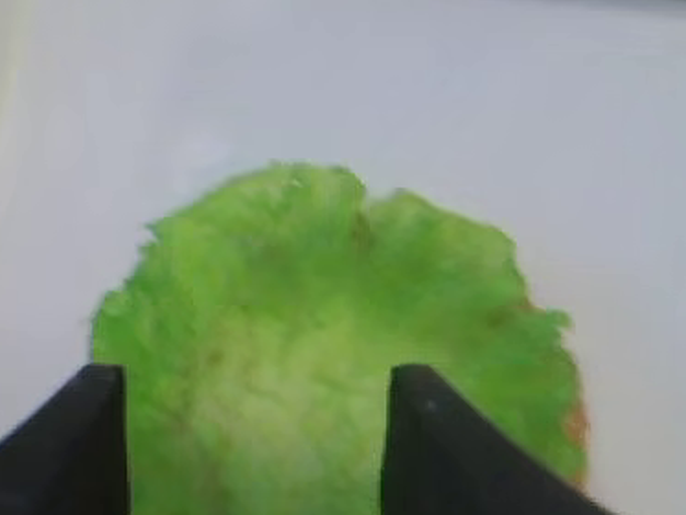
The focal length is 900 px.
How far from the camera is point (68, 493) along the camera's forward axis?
89mm

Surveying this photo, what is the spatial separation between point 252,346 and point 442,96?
0.076 m

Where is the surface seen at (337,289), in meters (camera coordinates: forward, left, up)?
(0.200, 0.001, -0.007)

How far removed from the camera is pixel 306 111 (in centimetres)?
23.5

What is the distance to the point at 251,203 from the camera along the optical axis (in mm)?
212

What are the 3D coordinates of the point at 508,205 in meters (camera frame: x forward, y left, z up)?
(0.210, -0.038, 0.012)

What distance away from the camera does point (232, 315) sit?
21.0 cm

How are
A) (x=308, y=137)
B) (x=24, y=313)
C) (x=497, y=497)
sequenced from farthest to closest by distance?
(x=24, y=313), (x=308, y=137), (x=497, y=497)

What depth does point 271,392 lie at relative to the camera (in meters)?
0.201

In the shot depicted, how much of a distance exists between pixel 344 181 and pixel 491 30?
0.173 feet

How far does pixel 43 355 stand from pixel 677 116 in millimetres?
174

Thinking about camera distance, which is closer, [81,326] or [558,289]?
[558,289]

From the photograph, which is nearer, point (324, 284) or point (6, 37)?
point (324, 284)

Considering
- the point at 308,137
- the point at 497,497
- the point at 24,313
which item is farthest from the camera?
the point at 24,313

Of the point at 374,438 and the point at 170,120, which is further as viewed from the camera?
the point at 170,120

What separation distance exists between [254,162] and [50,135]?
0.238 ft

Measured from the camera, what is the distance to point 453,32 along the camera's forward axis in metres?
0.223

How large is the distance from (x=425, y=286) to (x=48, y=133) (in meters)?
0.139

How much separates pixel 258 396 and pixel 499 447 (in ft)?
0.372

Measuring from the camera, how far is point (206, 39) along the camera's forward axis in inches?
9.87

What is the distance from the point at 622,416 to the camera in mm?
193

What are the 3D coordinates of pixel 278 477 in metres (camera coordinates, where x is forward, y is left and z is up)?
(0.195, 0.014, -0.048)

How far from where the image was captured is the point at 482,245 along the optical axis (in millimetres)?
187
